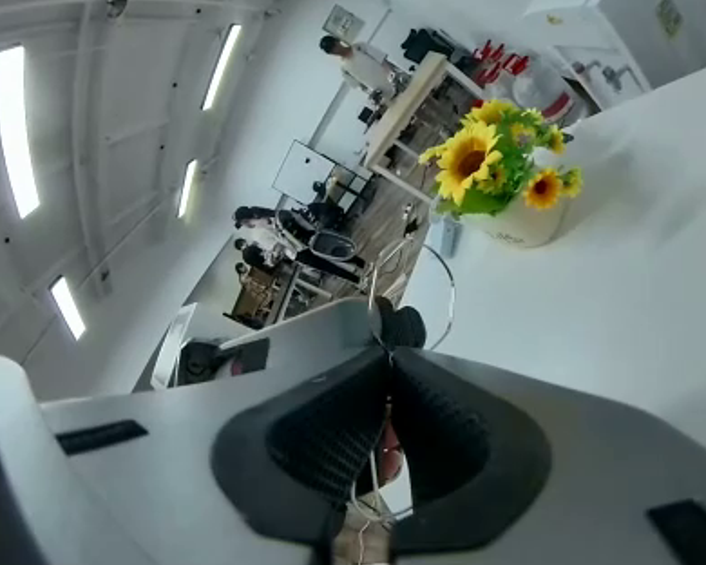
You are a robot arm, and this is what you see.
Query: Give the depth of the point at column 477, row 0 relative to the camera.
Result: 98 cm.
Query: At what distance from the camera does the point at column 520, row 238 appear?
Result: 30 cm.
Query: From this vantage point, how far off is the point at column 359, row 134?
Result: 441 cm.
